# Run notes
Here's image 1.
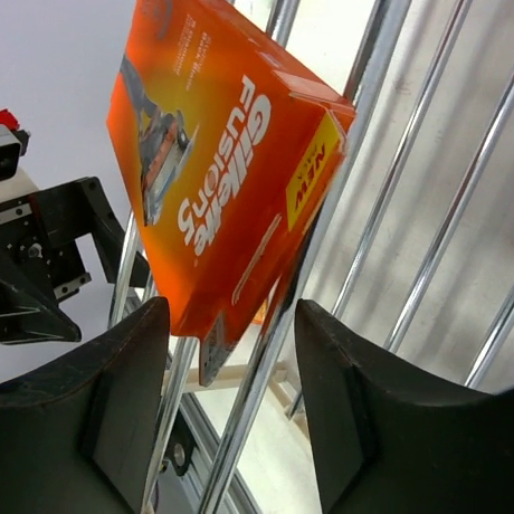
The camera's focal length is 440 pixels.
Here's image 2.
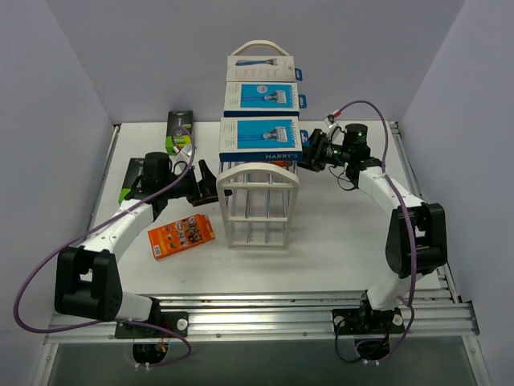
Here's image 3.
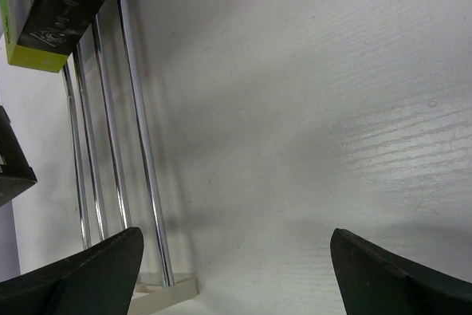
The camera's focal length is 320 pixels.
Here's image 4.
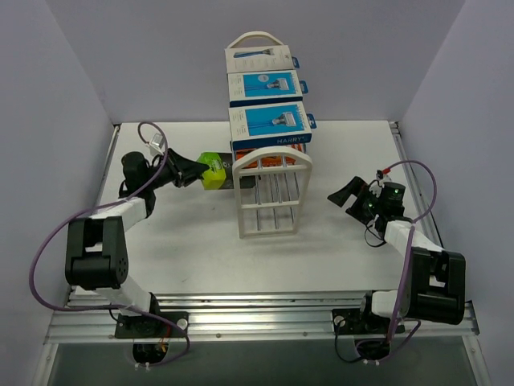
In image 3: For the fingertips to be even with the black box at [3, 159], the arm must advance 13.4 centimeters.
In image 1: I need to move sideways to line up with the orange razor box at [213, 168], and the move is 0.3 centimeters to the left.
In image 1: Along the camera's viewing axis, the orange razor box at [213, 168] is 13.7 centimeters out.
